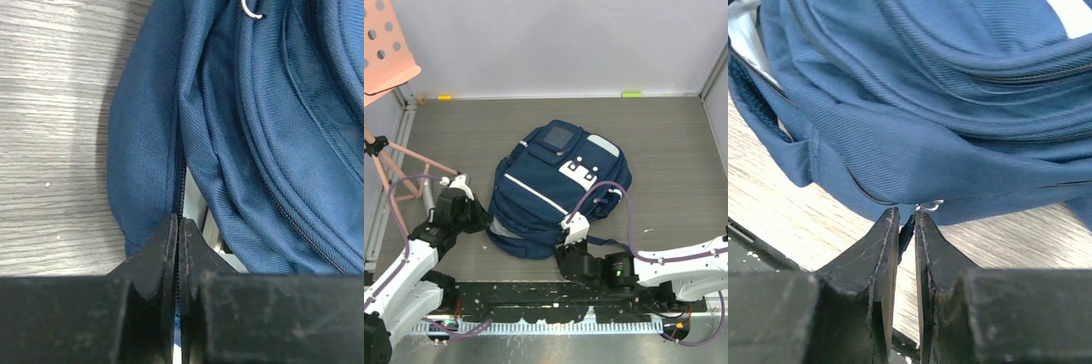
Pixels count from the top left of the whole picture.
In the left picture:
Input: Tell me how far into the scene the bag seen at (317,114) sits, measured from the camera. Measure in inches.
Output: 5.4 in
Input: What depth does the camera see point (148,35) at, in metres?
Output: 0.151 m
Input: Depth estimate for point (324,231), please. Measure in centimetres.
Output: 14.5 cm
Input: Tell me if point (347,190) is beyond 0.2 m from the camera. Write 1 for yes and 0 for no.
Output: 0
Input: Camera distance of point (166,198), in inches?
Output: 5.8 in
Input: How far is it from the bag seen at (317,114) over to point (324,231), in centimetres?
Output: 5.1 cm
